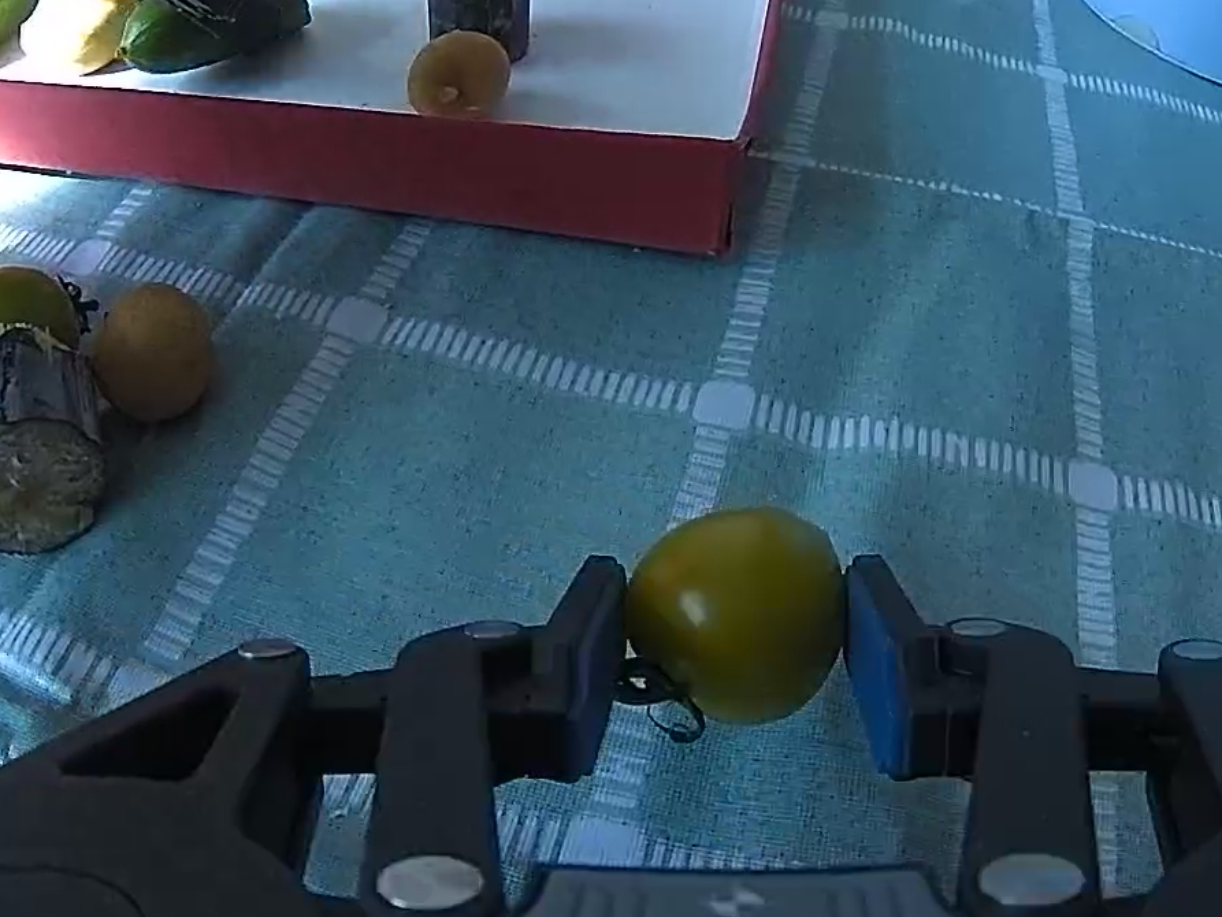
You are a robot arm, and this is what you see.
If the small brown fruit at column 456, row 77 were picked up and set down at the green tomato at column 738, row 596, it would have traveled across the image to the right.
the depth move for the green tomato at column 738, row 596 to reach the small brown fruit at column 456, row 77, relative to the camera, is farther
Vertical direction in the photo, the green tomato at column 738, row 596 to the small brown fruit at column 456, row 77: up.
